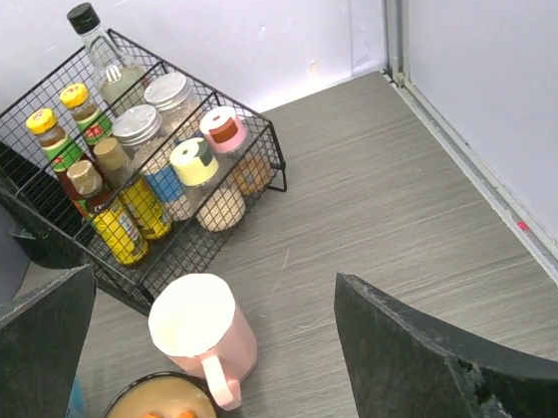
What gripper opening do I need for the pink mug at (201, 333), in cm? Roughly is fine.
7

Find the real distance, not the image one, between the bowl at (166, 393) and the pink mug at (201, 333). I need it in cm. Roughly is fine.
9

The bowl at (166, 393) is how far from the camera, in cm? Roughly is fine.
42

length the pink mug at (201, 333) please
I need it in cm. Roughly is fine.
11

